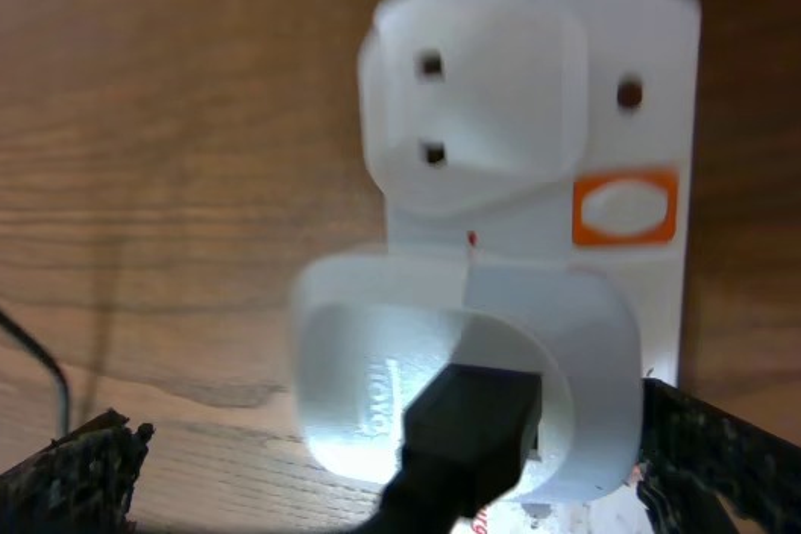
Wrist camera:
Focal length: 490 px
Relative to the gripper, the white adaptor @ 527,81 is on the right.
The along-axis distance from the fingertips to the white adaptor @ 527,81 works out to 3.7 cm.
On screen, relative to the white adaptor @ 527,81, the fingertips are lower.
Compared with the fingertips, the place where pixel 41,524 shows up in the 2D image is lower.
